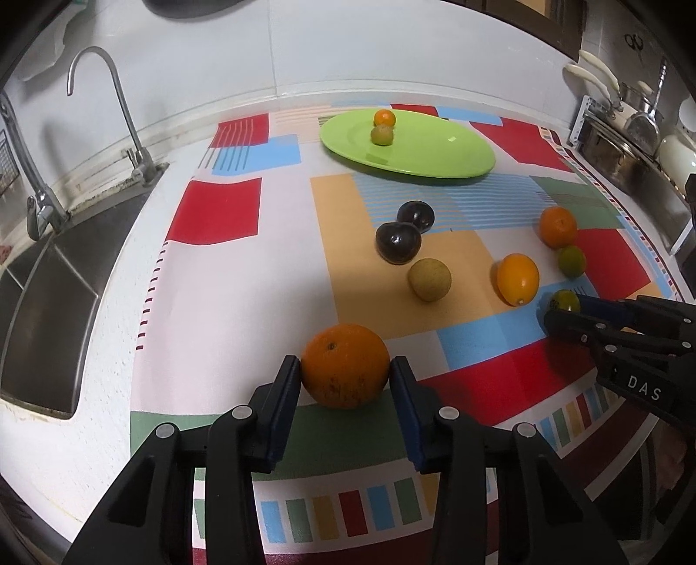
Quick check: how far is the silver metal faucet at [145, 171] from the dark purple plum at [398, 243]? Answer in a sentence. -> The estimated distance from the dark purple plum at [398, 243] to the silver metal faucet at [145, 171] is 38.9 centimetres.
